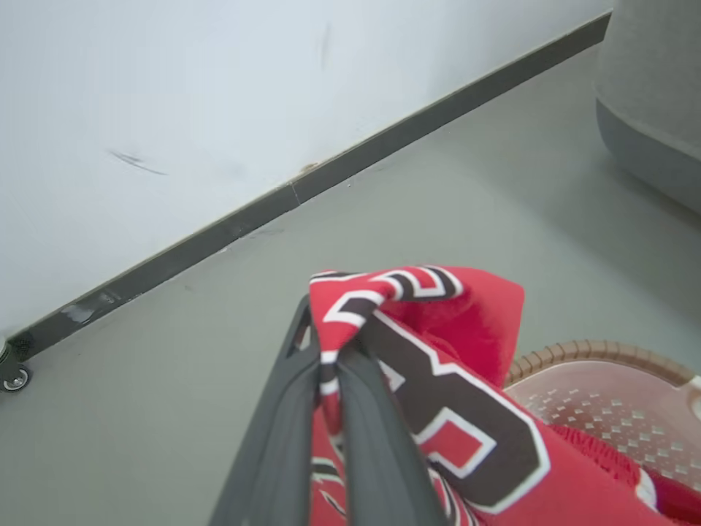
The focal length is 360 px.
Give me the difference in range between pixel [622, 41] and pixel [688, 505], the first being farther. Answer in m. -> 0.136 meters.
For this image, is pixel [172, 339] less than 0.28 meters away from the camera? (Y/N) -> N.
I'm trying to tell which is farther from the camera, pixel [483, 189] or pixel [101, 473]. -> Pixel [483, 189].
